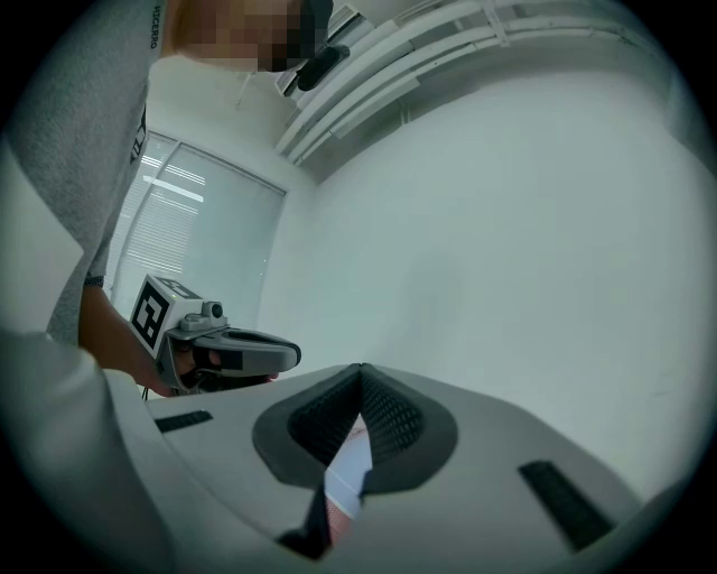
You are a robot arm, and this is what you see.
How far away from the viewer does the surface at (288, 221) sit? Tell me briefly.
Looks like 1353 millimeters.
Give the range difference of the surface at (313, 222) relative to the surface at (434, 284). Tell me briefly.
783 millimeters.
does the surface at (307, 284) sit further than 800 millimeters away from the lens
yes
